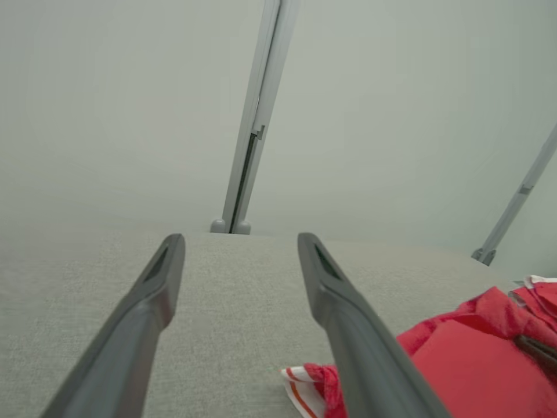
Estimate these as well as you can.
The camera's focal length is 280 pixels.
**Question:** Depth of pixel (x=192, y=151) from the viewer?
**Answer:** It's 66.7 centimetres away.

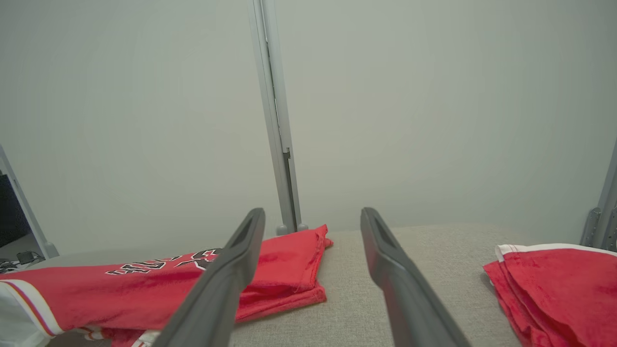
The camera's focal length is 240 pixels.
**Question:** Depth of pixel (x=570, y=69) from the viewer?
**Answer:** It's 61.2 centimetres away.

